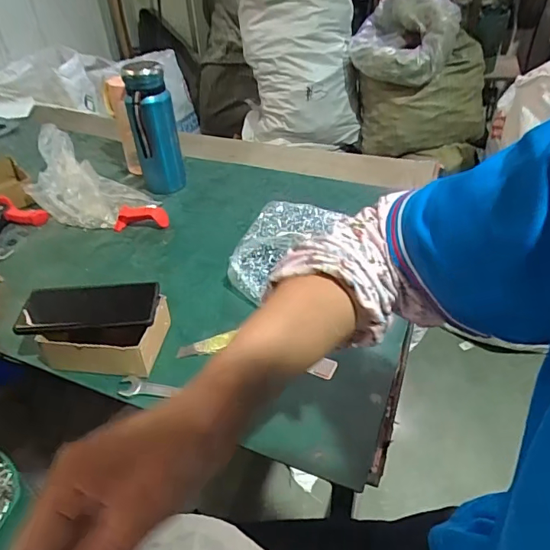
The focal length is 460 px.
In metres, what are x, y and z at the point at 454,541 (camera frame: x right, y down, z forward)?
(0.153, 0.227, 0.393)

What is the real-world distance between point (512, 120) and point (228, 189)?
0.659 metres

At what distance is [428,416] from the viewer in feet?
4.778

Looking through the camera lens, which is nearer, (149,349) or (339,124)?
(149,349)

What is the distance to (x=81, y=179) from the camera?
75.4 centimetres

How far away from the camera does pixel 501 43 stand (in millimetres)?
1278

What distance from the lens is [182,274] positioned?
0.684 metres

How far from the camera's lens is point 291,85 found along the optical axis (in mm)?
1633

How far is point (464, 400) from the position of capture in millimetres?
1478

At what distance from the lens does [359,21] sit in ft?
4.378

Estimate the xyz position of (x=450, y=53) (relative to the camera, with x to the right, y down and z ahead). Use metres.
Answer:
(0.459, -0.580, 1.203)

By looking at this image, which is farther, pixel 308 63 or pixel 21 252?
pixel 308 63

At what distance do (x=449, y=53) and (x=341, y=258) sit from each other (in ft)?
3.687

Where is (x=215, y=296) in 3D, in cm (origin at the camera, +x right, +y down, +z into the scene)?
(-8.4, 3.1, 65.4)

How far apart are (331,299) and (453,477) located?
1.328 metres

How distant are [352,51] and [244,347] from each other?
139.3cm

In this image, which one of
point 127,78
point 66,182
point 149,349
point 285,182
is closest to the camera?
point 149,349

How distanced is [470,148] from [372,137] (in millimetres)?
351

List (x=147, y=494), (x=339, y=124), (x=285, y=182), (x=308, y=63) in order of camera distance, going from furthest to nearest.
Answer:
(x=339, y=124) > (x=308, y=63) > (x=285, y=182) > (x=147, y=494)

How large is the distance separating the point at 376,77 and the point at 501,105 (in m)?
0.381

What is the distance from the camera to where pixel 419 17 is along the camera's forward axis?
1079mm

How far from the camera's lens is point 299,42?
1.412 m

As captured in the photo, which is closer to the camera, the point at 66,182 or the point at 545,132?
the point at 545,132
